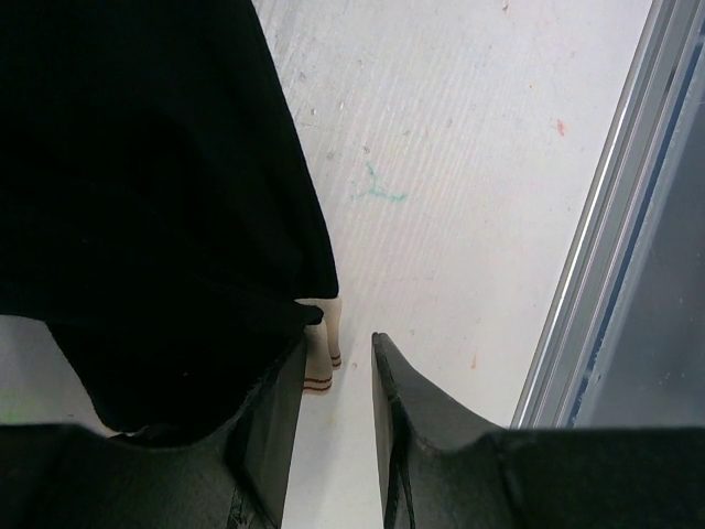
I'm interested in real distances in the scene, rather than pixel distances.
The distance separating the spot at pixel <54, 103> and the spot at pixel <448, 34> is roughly 13.8 centimeters.
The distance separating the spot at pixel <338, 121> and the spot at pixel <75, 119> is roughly 7.8 centimeters.
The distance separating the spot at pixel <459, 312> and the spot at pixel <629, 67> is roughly 18.3 centimeters.
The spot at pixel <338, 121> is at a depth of 14.9 centimeters.
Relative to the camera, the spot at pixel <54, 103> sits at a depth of 10.3 centimeters.
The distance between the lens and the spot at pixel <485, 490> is 3.7 centimeters.
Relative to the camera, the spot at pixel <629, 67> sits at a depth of 25.1 centimeters.
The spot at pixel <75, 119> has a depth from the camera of 10.6 centimeters.
